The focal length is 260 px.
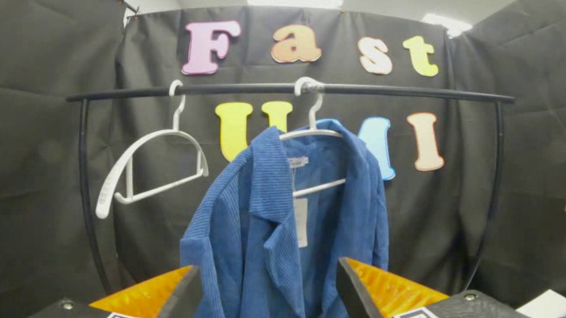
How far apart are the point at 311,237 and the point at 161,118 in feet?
2.87

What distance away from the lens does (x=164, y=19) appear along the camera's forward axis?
1055 mm

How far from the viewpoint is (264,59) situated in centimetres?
113.6

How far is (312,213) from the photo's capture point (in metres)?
0.44

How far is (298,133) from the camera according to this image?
0.39 metres

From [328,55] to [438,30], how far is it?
84.5cm

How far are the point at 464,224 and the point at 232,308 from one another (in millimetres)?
1264

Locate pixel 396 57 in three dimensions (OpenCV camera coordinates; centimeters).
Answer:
(61.8, -59.5, 117.2)

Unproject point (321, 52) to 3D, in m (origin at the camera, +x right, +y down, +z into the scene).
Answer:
(0.198, -0.587, 1.151)

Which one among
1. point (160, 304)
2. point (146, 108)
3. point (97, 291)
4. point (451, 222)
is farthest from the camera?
point (451, 222)

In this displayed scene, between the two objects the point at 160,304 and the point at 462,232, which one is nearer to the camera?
the point at 160,304

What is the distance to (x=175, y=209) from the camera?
960 mm

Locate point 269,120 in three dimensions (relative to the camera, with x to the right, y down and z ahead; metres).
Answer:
(-0.060, -0.192, 1.114)

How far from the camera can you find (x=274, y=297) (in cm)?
30.5

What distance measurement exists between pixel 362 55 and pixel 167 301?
1.33m

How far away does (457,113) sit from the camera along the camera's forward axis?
1.13m

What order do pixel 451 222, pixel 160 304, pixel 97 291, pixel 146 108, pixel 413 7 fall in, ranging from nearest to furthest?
pixel 160 304 < pixel 97 291 < pixel 146 108 < pixel 451 222 < pixel 413 7

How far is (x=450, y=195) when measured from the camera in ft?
3.69

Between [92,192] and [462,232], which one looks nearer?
[92,192]

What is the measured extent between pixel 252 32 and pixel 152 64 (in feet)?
1.74

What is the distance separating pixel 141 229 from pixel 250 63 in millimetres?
984

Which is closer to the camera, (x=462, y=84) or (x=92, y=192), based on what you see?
(x=92, y=192)

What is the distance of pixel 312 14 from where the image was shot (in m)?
1.17
